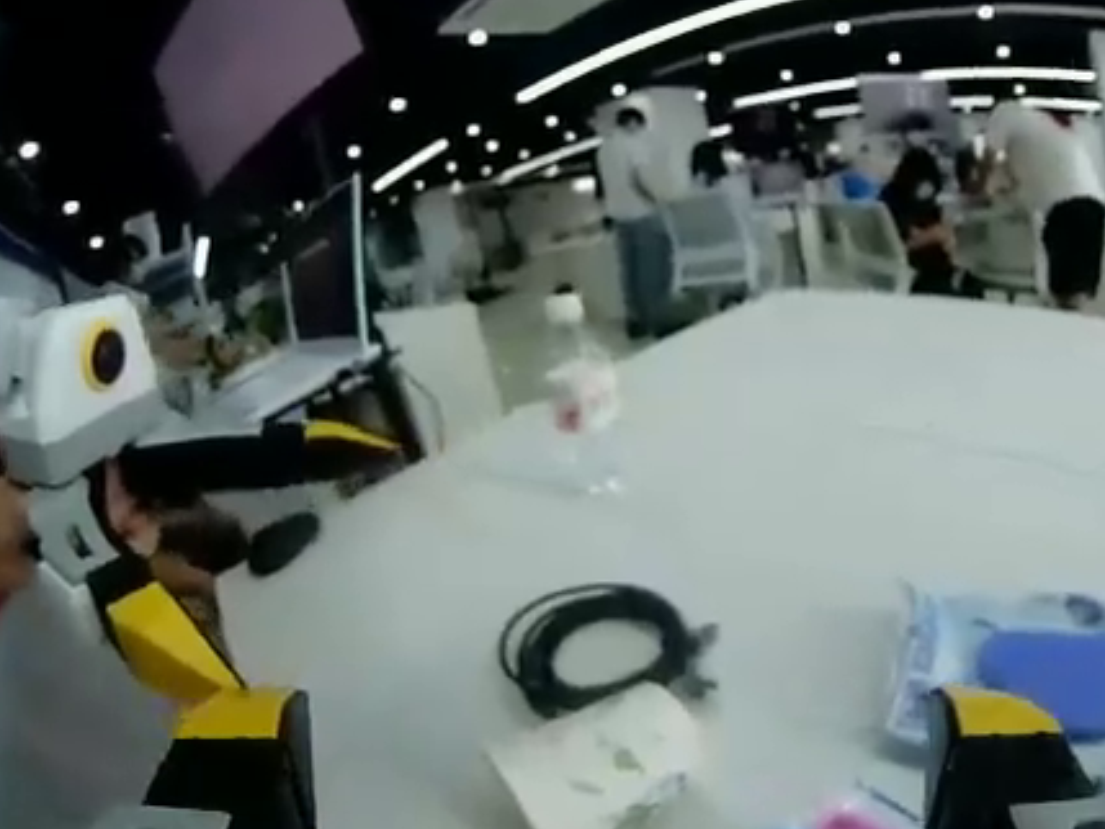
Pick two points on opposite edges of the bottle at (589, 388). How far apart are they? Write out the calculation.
Physical span: about 5.9 cm
Edges: (548, 393), (617, 386)
Span in the image = sqrt((617 - 548)^2 + (393 - 386)^2) = 69 px
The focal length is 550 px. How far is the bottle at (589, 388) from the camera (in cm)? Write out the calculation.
Distance = focal length * physical span / span in the image = 550 * 5.9 / 69 = 47.0 cm
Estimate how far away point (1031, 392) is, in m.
0.481
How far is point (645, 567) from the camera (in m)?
0.384
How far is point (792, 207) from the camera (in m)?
3.207
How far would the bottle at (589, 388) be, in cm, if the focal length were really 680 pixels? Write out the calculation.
Distance = focal length * physical span / span in the image = 680 * 5.9 / 69 = 58.1 cm
